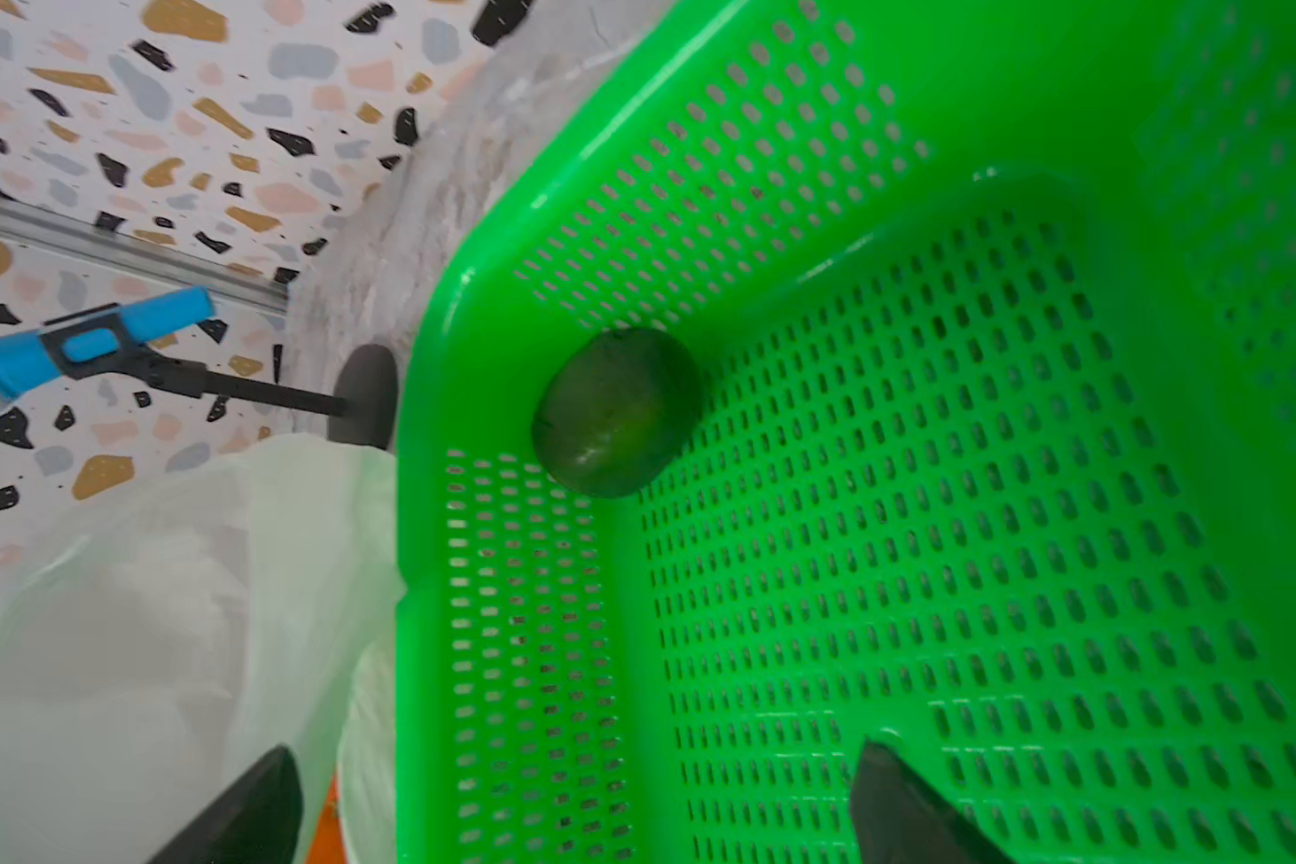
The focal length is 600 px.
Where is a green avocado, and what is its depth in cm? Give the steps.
Location: (621, 403)
Opposite edges: (553, 477), (684, 347)
Size in the image = sqrt((684 - 553)**2 + (477 - 347)**2) = 185 px
True size ~ 7.0 cm
Distance = focal length * true size / size in the image = 600 * 7.0 / 185 = 22.7 cm
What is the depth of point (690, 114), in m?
0.176
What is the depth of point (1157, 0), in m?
0.135
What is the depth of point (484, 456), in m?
0.255
